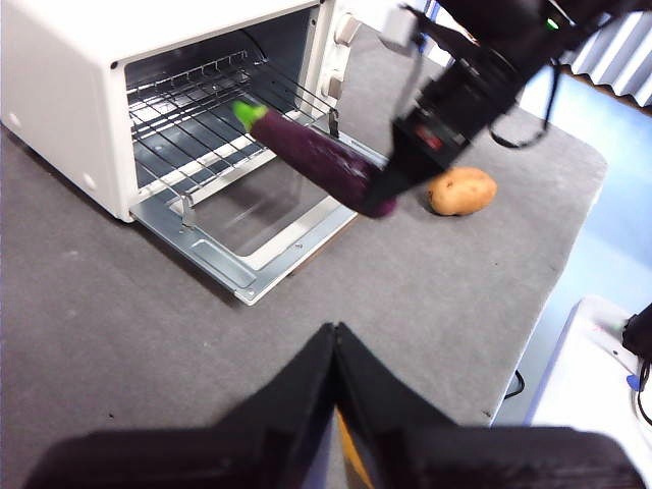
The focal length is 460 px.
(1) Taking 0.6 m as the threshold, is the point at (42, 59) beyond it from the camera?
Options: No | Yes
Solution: No
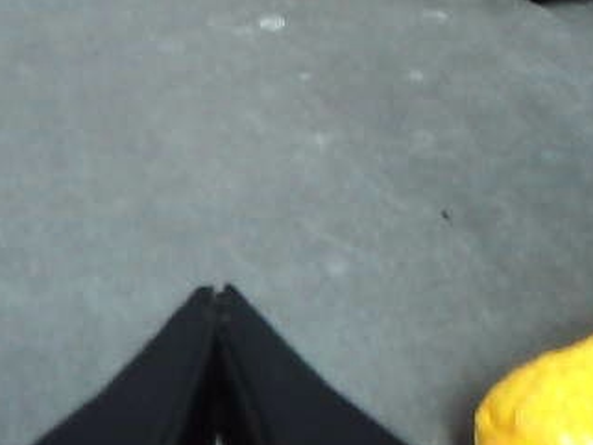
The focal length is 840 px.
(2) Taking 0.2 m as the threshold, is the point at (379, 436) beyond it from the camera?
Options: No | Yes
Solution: No
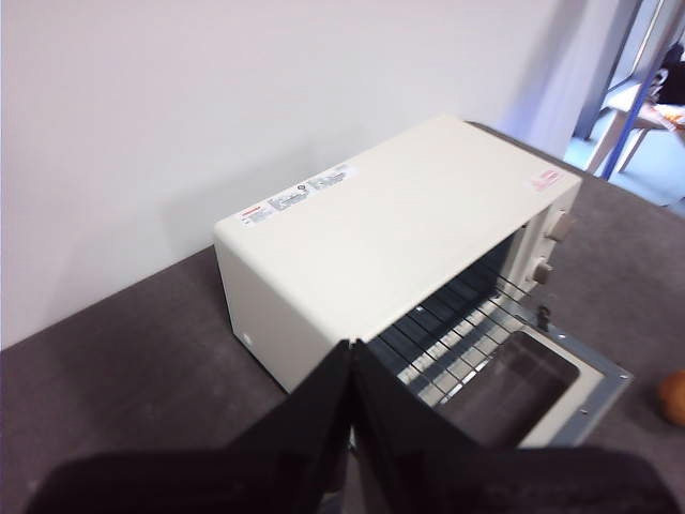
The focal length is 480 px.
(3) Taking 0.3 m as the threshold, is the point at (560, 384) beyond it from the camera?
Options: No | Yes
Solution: Yes
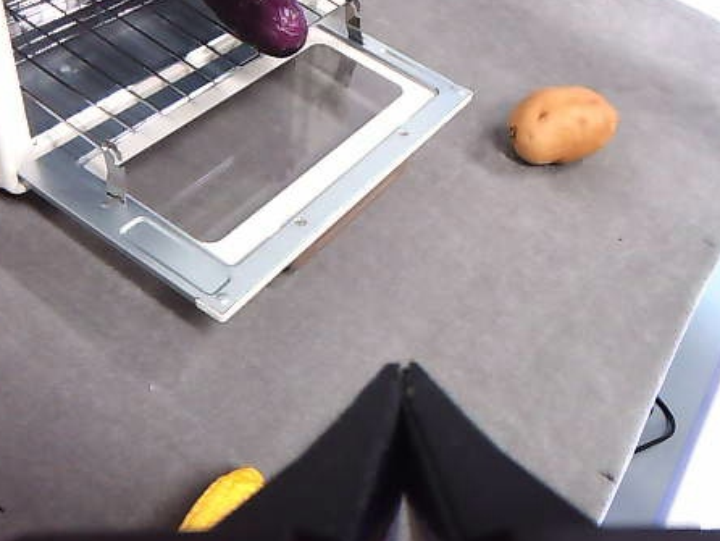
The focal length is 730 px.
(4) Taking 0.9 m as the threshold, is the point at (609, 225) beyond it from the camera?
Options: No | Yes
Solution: No
